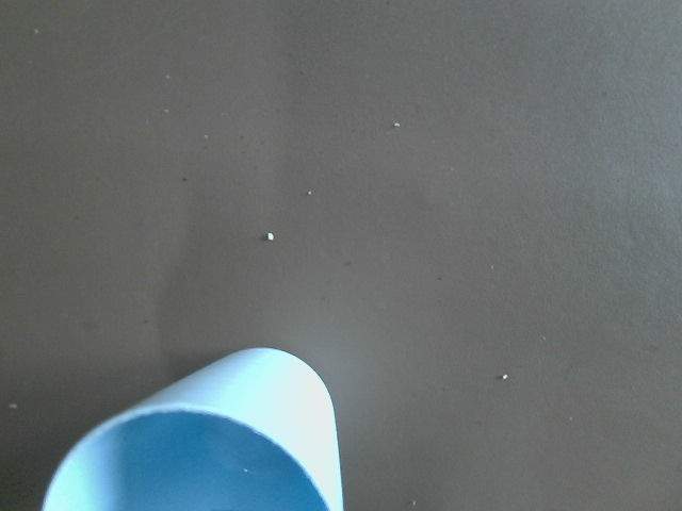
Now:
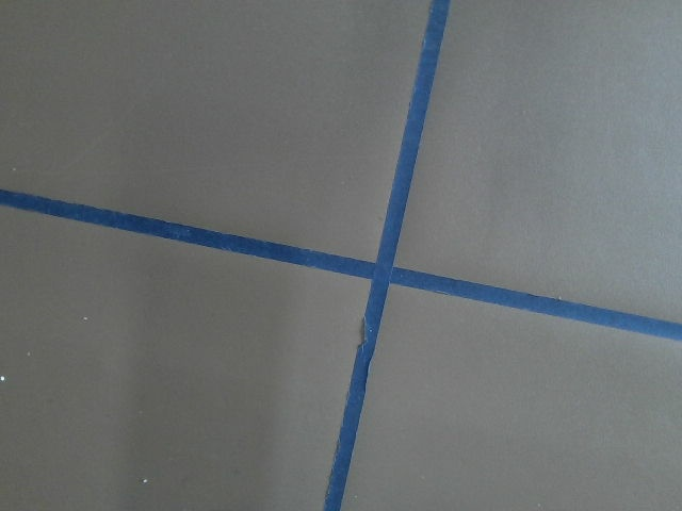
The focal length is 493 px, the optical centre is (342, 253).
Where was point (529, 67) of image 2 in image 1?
out of view
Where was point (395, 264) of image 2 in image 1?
out of view
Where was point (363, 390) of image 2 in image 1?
out of view
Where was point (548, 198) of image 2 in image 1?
out of view
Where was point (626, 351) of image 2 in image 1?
out of view
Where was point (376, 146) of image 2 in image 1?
out of view
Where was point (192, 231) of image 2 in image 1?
out of view
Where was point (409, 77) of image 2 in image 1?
out of view
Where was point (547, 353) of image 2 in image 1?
out of view
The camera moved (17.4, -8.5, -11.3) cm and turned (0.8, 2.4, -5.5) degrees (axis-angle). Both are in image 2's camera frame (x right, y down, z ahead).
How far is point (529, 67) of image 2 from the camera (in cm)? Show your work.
Same point in image 1: out of view, so can't triangulate
Estimated depth ≈ 27.8 cm
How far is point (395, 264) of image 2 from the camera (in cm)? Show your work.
Same point in image 1: out of view, so can't triangulate
Estimated depth ≈ 29.0 cm
